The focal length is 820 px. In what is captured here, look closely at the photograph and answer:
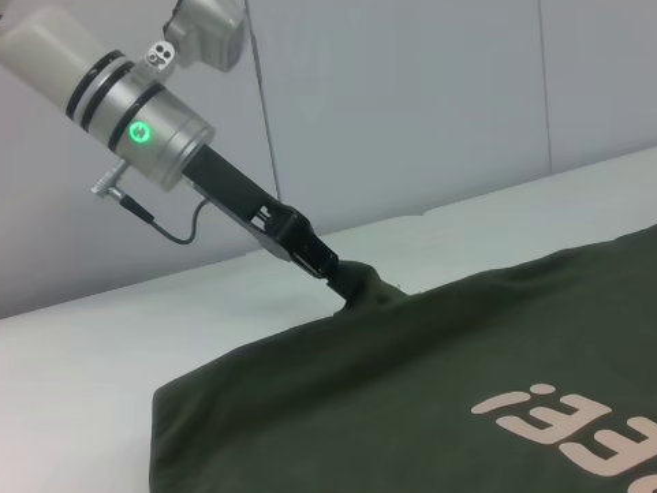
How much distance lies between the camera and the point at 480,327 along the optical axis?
21.70 inches

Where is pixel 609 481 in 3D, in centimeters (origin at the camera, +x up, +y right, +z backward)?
(-10.2, 12.2, -36.0)

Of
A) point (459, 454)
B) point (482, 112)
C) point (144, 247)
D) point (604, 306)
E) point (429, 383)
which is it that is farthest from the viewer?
point (482, 112)

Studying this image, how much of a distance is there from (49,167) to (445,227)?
41.1cm

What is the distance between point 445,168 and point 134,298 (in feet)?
1.385

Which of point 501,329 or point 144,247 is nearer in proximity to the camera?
point 501,329

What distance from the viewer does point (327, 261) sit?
23.79 inches

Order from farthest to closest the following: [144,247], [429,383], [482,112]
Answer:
1. [482,112]
2. [144,247]
3. [429,383]

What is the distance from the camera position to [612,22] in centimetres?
109.1

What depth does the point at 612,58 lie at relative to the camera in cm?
110.2

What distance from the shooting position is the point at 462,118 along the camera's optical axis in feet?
3.340

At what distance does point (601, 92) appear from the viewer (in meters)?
1.103

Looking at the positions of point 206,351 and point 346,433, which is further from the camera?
point 206,351

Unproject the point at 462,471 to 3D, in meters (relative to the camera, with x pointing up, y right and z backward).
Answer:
(-0.105, 0.062, -0.385)

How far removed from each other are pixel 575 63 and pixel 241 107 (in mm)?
461

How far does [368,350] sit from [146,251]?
413mm

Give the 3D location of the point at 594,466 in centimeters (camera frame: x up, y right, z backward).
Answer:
(-9.9, 12.0, -37.4)

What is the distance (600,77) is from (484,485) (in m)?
0.851

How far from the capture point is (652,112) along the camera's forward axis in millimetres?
1145

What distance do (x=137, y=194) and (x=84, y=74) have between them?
0.316 metres

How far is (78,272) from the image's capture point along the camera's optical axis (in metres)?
0.850

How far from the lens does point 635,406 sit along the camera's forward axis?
423 millimetres

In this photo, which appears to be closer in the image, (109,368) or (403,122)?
(109,368)
